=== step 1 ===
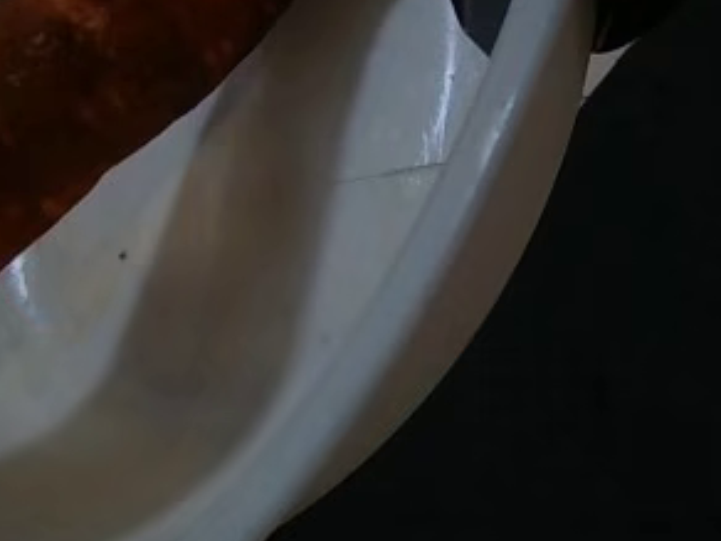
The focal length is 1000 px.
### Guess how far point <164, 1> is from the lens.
Approximately 11.7 cm.

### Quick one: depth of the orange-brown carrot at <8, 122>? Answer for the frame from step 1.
Somewhere near 11.2 cm.

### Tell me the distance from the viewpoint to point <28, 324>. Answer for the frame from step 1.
Looks like 15.5 cm.

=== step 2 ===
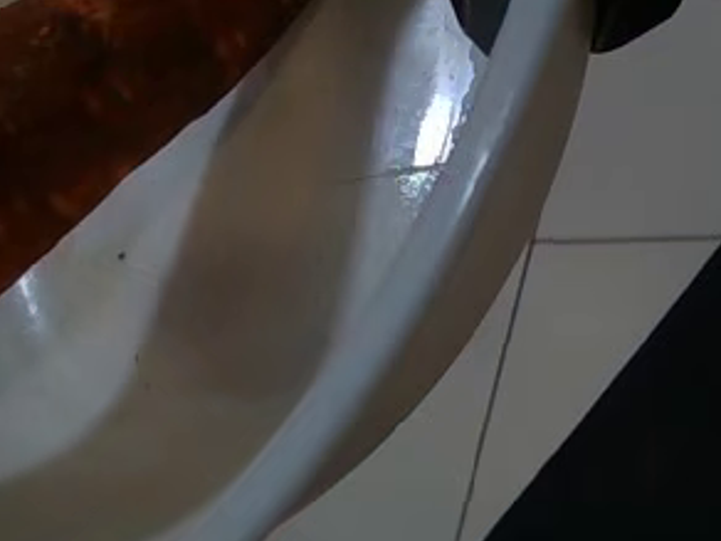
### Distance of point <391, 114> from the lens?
Roughly 12.3 cm from the viewpoint.

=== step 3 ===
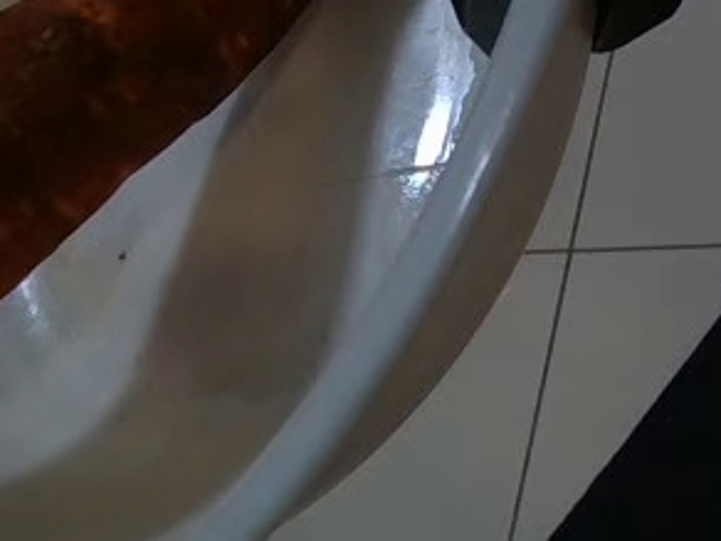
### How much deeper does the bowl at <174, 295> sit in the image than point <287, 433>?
The bowl at <174, 295> is 6.9 cm farther back.

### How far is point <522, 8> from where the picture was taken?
Its depth is about 6.2 cm.

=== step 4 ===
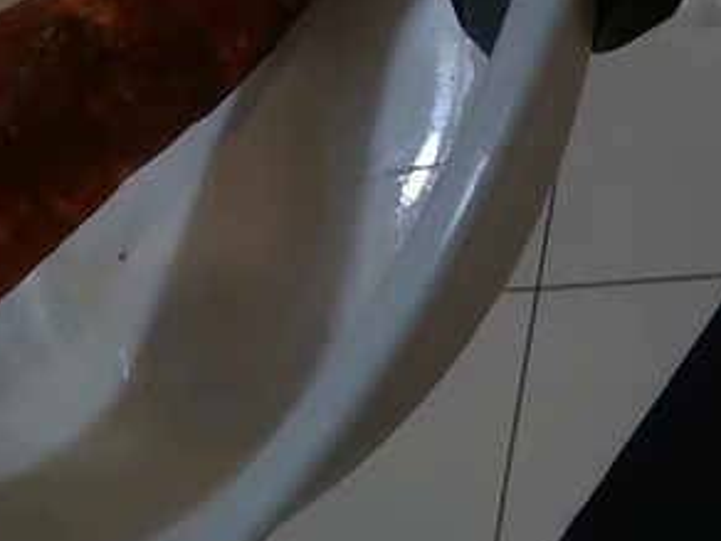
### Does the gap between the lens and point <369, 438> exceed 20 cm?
no

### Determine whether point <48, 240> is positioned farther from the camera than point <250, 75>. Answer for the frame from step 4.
no

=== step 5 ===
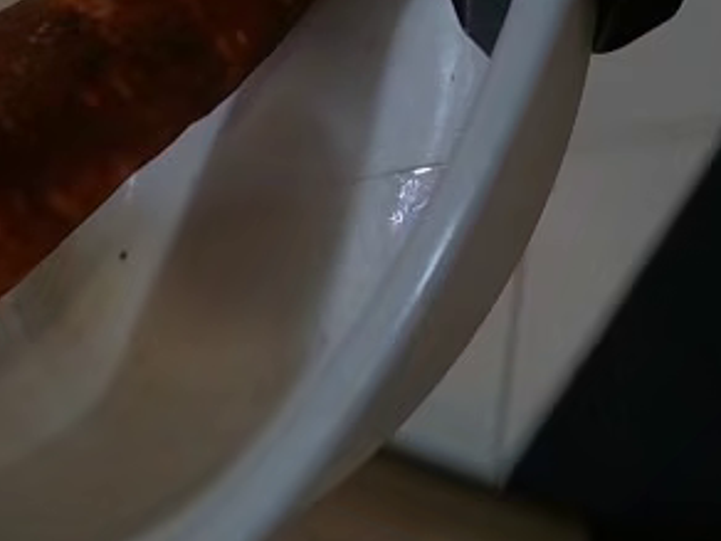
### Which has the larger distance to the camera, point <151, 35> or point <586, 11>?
The more distant is point <151, 35>.

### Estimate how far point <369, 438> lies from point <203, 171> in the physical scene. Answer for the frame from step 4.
They're about 7.2 cm apart.

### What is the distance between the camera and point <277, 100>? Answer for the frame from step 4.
The depth is 13.1 cm.

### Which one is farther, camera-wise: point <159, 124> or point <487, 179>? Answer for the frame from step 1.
Point <159, 124> lies farther out.

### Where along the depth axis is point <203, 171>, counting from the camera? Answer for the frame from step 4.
About 13.7 cm.

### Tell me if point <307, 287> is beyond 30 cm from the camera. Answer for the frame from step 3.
no

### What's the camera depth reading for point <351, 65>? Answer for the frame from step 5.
The depth is 12.9 cm.

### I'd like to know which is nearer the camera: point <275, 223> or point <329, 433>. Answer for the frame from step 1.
That's point <329, 433>.

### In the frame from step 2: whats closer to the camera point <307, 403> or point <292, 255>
Point <307, 403> is closer.

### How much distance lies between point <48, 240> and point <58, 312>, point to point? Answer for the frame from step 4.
About 3.7 cm, straight-line.

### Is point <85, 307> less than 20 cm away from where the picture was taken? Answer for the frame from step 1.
yes

